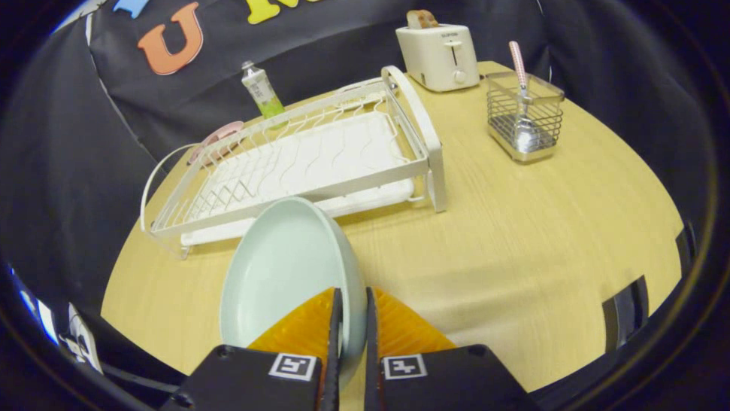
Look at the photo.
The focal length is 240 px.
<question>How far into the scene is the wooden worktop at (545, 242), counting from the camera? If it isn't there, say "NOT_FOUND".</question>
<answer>I'd estimate 18.4 cm.</answer>
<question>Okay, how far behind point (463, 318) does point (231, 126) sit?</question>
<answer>47.3 cm farther.</answer>
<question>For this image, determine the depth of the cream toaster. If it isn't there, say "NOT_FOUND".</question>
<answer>Maybe 36.7 cm.</answer>
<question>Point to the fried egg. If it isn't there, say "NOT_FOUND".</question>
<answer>NOT_FOUND</answer>
